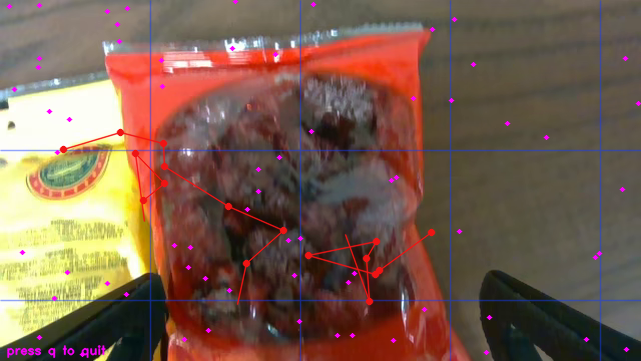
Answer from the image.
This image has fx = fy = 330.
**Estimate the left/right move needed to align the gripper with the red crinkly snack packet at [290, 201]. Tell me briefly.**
Looks like 0.008m left.

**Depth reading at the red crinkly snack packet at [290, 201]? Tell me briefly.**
Estimated at 0.097m.

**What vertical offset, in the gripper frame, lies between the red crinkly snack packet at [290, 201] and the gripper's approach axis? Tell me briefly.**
Around 0.025m up, I think.

